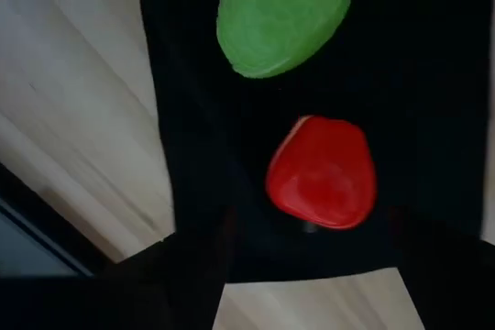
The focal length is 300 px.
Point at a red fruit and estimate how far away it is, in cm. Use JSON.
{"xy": [320, 174], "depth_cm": 13.7}
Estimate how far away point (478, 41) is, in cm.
13.6
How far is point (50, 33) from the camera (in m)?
0.162
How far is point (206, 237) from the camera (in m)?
0.076
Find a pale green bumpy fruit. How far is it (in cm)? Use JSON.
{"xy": [271, 31], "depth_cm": 10.9}
